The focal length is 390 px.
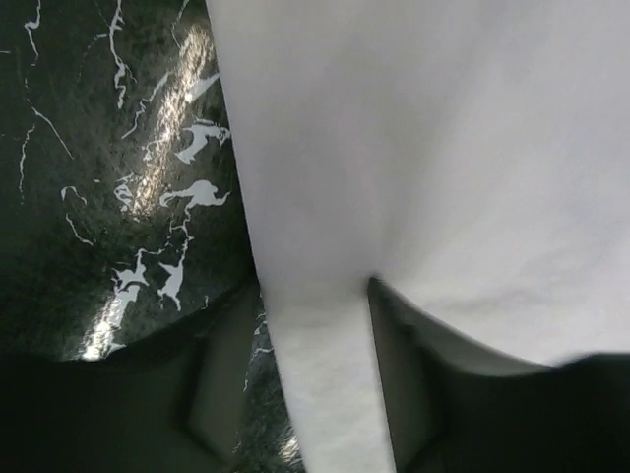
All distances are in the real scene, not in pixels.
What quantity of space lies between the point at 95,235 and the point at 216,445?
0.091m

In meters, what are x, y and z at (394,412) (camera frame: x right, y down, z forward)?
(0.021, 0.047, 0.104)

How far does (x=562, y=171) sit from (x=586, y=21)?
4.7cm

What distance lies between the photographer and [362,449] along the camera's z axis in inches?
7.75

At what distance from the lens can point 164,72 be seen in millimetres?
114

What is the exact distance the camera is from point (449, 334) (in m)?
0.092

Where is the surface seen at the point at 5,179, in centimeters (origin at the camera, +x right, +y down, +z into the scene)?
(-10.3, -2.0, 12.5)

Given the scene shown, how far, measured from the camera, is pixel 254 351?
168mm

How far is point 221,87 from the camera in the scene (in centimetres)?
11.7

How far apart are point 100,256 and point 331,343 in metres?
0.097

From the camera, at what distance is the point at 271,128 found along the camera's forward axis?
12.2cm

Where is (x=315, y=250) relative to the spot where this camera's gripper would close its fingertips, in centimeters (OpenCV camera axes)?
(0.2, -1.5, -0.5)

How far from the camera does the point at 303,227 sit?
0.139 m

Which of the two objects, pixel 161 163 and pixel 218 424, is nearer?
pixel 218 424

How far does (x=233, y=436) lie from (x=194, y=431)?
0.044m

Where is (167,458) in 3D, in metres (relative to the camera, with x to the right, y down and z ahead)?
(-0.025, 0.037, 0.064)

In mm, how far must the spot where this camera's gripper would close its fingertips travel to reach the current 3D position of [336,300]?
12

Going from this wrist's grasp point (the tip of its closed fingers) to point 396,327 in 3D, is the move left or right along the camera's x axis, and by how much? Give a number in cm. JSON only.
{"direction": "right", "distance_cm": 2.3}

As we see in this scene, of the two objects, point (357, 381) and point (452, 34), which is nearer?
point (452, 34)

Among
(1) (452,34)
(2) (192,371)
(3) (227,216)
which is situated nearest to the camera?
(2) (192,371)

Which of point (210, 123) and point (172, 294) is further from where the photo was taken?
point (172, 294)

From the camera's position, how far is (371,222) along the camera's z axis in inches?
5.55

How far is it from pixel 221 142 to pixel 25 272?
0.298 feet

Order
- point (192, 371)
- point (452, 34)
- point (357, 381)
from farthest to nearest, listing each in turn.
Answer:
point (357, 381)
point (452, 34)
point (192, 371)

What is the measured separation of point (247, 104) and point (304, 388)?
12.5cm

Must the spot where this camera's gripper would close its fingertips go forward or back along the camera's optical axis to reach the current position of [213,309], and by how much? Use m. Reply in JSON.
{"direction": "back", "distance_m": 0.045}

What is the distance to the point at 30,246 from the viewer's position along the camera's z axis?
13.7 cm
